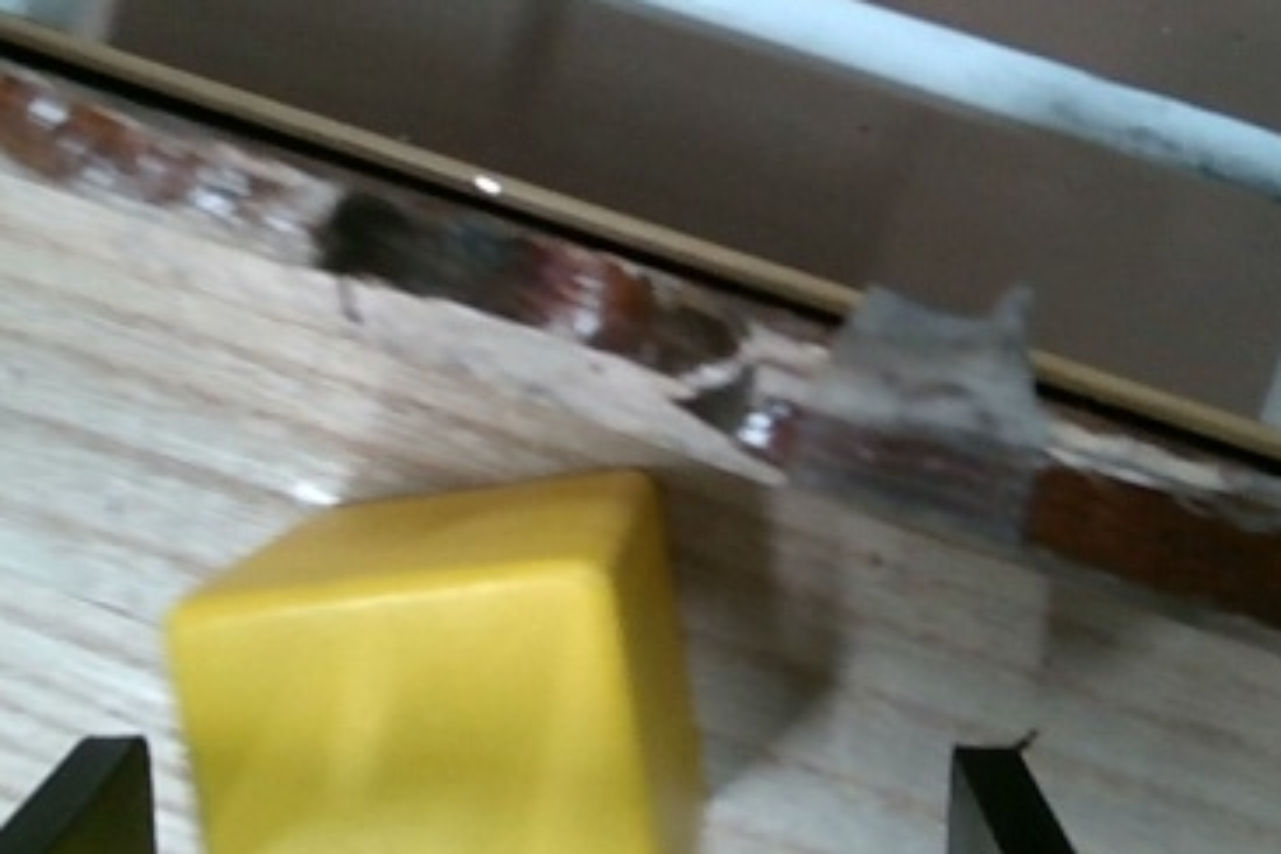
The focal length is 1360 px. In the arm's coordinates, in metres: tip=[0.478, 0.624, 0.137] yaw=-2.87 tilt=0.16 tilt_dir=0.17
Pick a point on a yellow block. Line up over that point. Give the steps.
Yellow block: pixel (439, 750)
Where the gripper would land: (563, 778)
Offset right in the image ≈ -0.007 m
Offset up in the image ≈ 0.015 m
Image right, in the arm's axes = (cos(yaw), sin(yaw)) = (cos(-2.87), sin(-2.87)) = (-0.963, -0.268)
Image up, in the arm's axes = (-sin(yaw), cos(yaw)) = (0.268, -0.963)
Move = offset right × image right + offset up × image up = -0.007 × (-0.963, -0.268) + 0.015 × (0.268, -0.963) = (0.011, -0.013) m
Goal = tip + move = (0.478, 0.624) + (0.011, -0.013) = (0.489, 0.611) m
Length of the move = √(0.011² + (-0.013)²) = 0.017 m
Lined up to begin with (within 0.02 m)? 0.017 < 0.02, so yes
